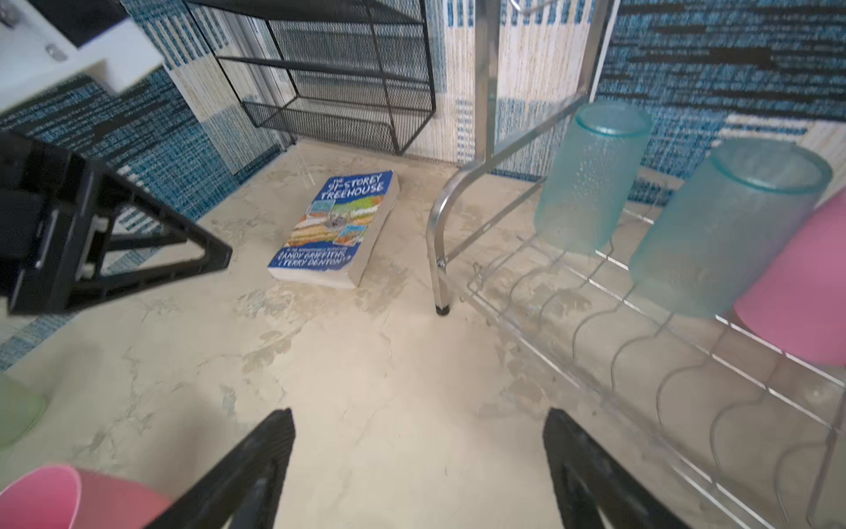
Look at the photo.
1. Would the pink cup located at [89, 491] be on the left or right hand side of a person looking over the camera's shoulder? Answer in JSON.
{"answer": "left"}
2. If the camera rolled a half turn around its lens axis, which side of the image would the pink cup located at [89, 491] be on, left or right? Answer in JSON.
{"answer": "right"}
3. Someone directly in front of the camera, looking back at it, wants to face the steel dish rack located at [738, 414]. Should they turn left or right? Answer in JSON.
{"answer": "left"}
4. Gust hitting the steel dish rack located at [738, 414] on its outward-facing side: would it move right or left in the photo? Answer in JSON.
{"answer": "left"}
